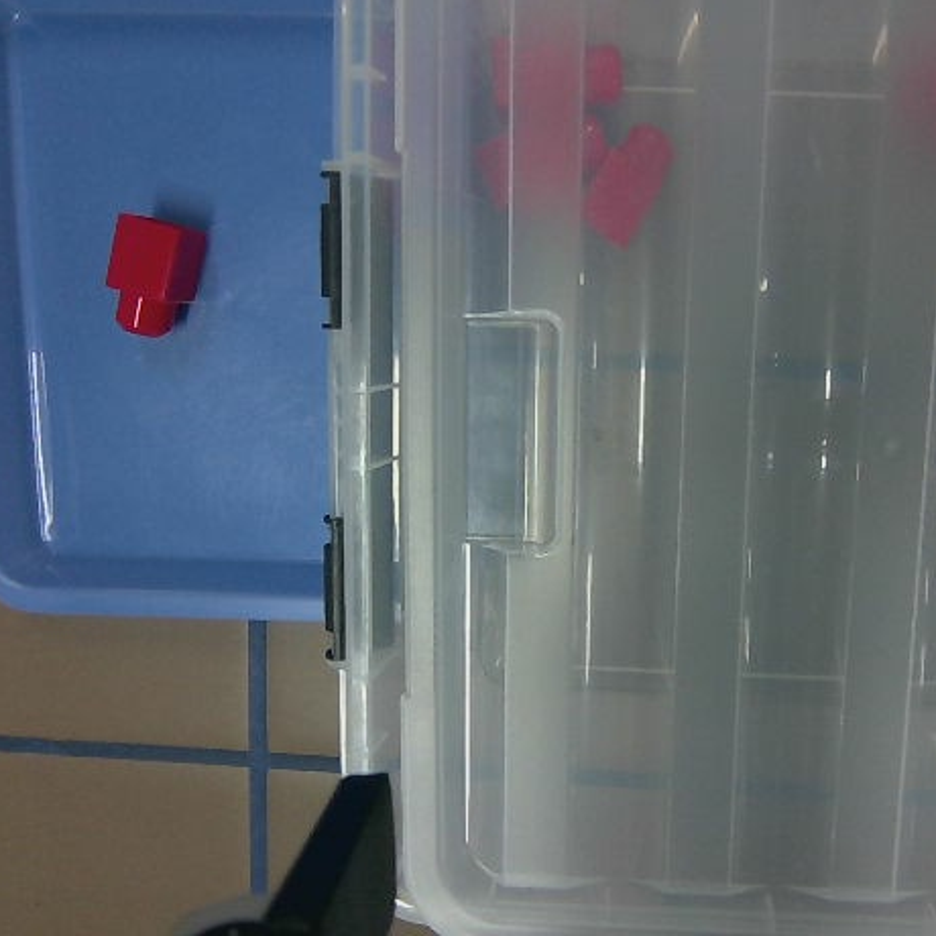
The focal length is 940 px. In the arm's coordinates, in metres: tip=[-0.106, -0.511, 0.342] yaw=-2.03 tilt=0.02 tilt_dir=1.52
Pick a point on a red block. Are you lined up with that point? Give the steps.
Red block: pixel (155, 265)
Where the gripper would land: (641, 482)
Offset right in the image: about -0.237 m
Offset up in the image: about 0.115 m
Image right, in the arm's axes = (cos(yaw), sin(yaw)) = (cos(-2.03), sin(-2.03)) = (-0.443, -0.896)
Image up, in the arm's axes = (-sin(yaw), cos(yaw)) = (0.896, -0.443)
Move = offset right * image right + offset up * image up = -0.237 * (-0.443, -0.896) + 0.115 * (0.896, -0.443) = (0.208, 0.161) m
Goal = tip + move = (-0.106, -0.511) + (0.208, 0.161) = (0.102, -0.350) m
Length of the move = sqrt(0.208^2 + 0.161^2) = 0.263 m
Lined up (within 0.02 m)? 0.263 >= 0.02, so no
